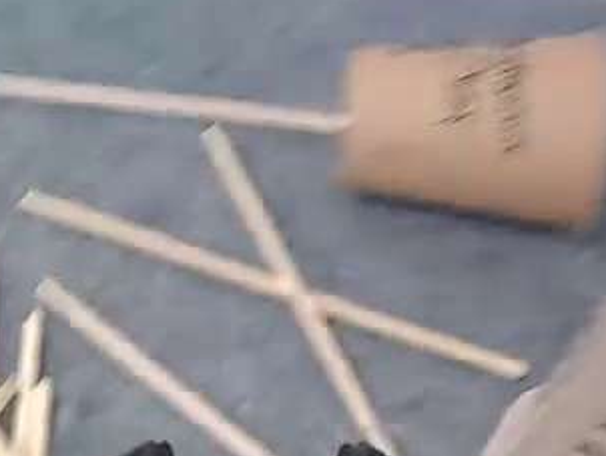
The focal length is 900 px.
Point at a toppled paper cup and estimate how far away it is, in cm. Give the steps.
Location: (478, 129)
Edges: (471, 210), (488, 47)
Size in pixels = sqrt((488 - 471)^2 + (210 - 47)^2) = 164 px
Physical size: about 5.9 cm
Distance = focal length * physical size / size in pixels = 900 * 5.9 / 164 = 32.4 cm
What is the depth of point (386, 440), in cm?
30.3
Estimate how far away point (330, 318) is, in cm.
32.5
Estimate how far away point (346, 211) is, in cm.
34.8
